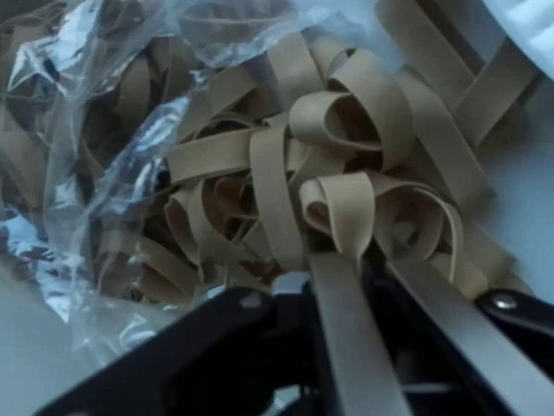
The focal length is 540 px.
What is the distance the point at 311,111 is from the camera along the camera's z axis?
168mm

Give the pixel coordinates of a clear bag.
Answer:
[65,149]

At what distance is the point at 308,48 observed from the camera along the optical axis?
180 millimetres

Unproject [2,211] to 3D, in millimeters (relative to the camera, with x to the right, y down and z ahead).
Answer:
(-111, 1, 213)

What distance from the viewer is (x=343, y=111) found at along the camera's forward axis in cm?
17.3

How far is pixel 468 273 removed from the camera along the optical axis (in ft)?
0.655

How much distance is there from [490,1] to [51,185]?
6.07 inches

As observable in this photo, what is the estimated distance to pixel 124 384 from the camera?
0.088m

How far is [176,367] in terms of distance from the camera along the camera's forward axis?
0.093 m

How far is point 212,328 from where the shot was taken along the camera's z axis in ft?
0.347

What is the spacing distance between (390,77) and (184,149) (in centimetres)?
8.2

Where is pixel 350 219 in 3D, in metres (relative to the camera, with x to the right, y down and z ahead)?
(0.020, 0.003, 0.152)

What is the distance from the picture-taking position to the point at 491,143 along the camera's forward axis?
192mm

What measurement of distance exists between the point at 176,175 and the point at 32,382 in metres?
0.546

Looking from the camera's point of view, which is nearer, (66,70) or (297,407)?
(297,407)

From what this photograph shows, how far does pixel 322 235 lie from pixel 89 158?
0.100 m

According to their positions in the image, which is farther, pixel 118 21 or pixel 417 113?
pixel 118 21

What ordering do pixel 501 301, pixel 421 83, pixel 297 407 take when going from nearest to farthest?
pixel 297 407, pixel 501 301, pixel 421 83
